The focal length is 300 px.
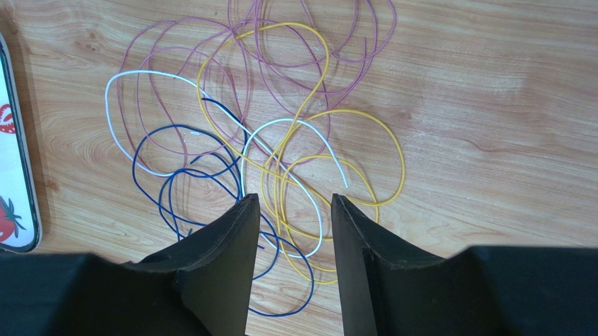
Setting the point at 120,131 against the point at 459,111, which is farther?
the point at 120,131

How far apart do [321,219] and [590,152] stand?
19.2 centimetres

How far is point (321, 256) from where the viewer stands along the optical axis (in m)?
0.27

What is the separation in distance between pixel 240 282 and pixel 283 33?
0.613 feet

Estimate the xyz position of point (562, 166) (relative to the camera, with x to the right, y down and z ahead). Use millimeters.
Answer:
(183, 0, 204)

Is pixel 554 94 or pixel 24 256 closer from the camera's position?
pixel 24 256

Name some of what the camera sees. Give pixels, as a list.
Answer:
- yellow cable (287, 25)
- blue cable (175, 128)
- pale purple cable (190, 21)

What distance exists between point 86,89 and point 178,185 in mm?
127

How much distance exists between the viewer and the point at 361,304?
76 millimetres

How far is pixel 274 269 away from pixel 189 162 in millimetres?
130

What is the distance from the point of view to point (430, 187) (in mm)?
231

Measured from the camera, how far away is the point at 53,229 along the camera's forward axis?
0.35 meters

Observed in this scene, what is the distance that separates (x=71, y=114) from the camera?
29.6cm

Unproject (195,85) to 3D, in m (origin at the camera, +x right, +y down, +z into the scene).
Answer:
(-0.085, -0.069, 0.254)

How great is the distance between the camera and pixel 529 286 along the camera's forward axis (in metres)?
0.03

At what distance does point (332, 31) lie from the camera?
21.6cm

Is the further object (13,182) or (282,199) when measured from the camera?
(13,182)

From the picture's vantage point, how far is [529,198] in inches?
8.48
